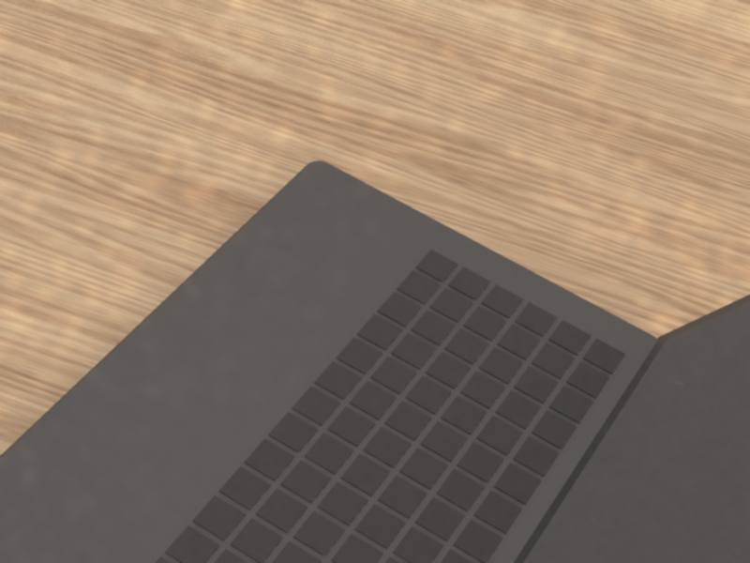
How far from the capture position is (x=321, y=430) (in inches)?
25.73

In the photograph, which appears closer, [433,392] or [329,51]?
[433,392]

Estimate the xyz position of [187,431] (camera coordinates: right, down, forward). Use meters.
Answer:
(-0.083, 0.066, 0.641)

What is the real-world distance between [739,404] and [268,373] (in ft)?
0.700

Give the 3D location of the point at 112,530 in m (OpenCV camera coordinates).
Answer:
(-0.108, 0.102, 0.601)

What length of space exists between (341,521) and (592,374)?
15.5 cm

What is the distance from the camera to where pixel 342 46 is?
2.852 feet

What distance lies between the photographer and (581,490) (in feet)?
2.072

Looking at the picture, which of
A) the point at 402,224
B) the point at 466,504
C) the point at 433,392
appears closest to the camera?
the point at 466,504

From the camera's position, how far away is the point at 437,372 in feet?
2.254

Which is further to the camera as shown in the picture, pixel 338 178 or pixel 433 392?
pixel 338 178

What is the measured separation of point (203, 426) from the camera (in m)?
0.645

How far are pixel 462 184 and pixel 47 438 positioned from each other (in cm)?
28.4

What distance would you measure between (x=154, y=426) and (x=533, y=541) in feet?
0.565

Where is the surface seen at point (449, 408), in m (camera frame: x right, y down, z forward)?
(0.034, 0.059, 0.673)

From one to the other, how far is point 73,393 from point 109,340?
0.046 m

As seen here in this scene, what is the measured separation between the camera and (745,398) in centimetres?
58.5

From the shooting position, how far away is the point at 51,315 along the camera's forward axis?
690 mm

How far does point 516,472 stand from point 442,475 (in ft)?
0.112

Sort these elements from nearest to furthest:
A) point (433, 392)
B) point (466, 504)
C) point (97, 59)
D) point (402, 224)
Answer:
point (466, 504) → point (433, 392) → point (402, 224) → point (97, 59)

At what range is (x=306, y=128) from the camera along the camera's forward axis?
81.3 centimetres

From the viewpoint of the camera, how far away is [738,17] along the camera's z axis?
95.9 centimetres
